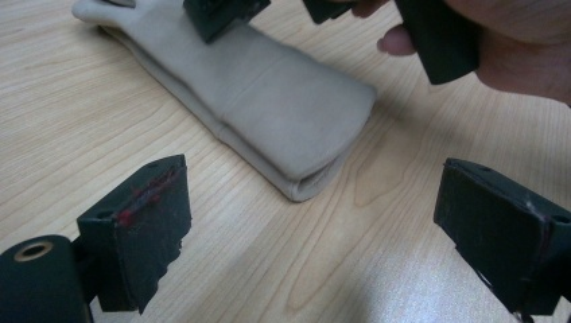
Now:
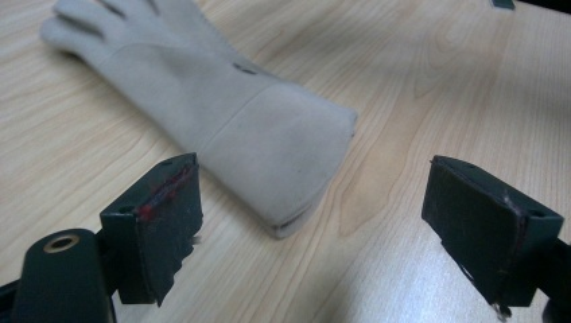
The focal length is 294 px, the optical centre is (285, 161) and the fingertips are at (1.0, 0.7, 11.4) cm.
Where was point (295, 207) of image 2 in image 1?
[316, 162]
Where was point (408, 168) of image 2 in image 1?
[423, 152]
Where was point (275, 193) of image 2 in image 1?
[296, 148]
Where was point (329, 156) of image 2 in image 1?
[351, 118]
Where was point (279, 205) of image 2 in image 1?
[300, 159]
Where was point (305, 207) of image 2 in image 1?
[325, 163]
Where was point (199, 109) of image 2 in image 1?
[226, 69]
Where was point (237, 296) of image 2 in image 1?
[252, 251]
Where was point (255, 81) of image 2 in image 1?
[278, 47]
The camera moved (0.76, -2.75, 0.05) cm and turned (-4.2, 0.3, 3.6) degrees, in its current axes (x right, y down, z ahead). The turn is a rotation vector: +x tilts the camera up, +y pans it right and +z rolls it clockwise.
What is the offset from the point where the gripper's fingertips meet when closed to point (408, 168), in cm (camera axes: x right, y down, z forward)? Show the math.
Match in image 1: (423, 152)
Lens distortion: small
Without the rotation = (423, 152) rotated by (4.2, -0.3, -3.6) degrees = (420, 122)
Parallax in y = 122 - 168 = -46 px
Pixels from centre = 122 - 161 = -39 px
Depth = (focal length · move down - pixels from centre · move ahead) / parallax = (294 · (-2.75) - (-39) · 0.05) / (-46) = (-808.5 - (-1.95)) / (-46) = -806.55 / (-46) = 17.5 cm
Right of the camera = (x - centre x) · depth / focal length = (408 - 285) · 17.5 / 294 = 7.3 cm
Down from the camera = (y - centre y) · depth / focal length = (168 - 161) · 17.5 / 294 = 0.4 cm
From the fingertips = (right, down, depth) - fingertips = (7.3, 0.4, 17.5) - (1.0, 0.7, 11.4) = (6.3, -0.3, 6.1) cm
Is that point where the fingertips would close? no
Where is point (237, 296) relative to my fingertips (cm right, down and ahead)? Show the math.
Match in image 1: (252, 251)
Lens distortion: small
Without the rotation = (252, 251) rotated by (4.2, -0.3, -3.6) degrees = (256, 230)
Parallax in y = 230 - 296 = -66 px
Pixels from centre = 230 - 161 = 69 px
Depth = (focal length · move down - pixels from centre · move ahead) / parallax = (294 · (-2.75) - 69 · 0.05) / (-66) = (-808.5 - 3.45) / (-66) = -811.95 / (-66) = 12.3 cm
Right of the camera = (x - centre x) · depth / focal length = (237 - 285) · 12.3 / 294 = -2.0 cm
Down from the camera = (y - centre y) · depth / focal length = (296 - 161) · 12.3 / 294 = 5.6 cm
From the fingertips = (right, down, depth) - fingertips = (-2.0, 5.6, 12.3) - (1.0, 0.7, 11.4) = (-3.0, 4.9, 0.9) cm
Is that point where the fingertips would close? no
